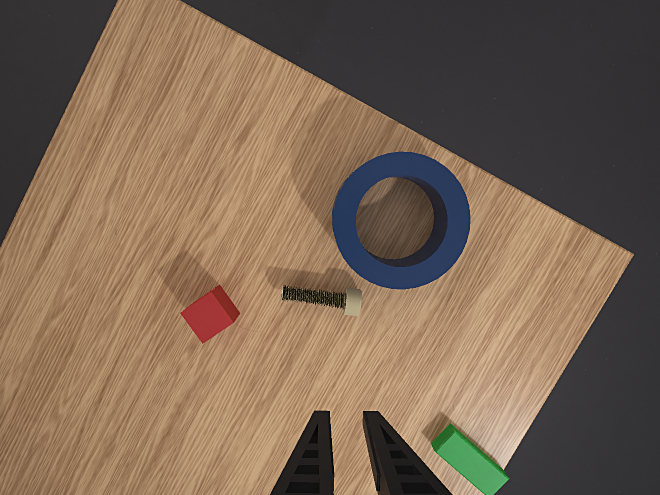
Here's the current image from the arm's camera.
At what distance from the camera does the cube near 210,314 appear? 407 mm
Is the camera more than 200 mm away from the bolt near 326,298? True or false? true
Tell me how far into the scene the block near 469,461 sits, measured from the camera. 444 mm
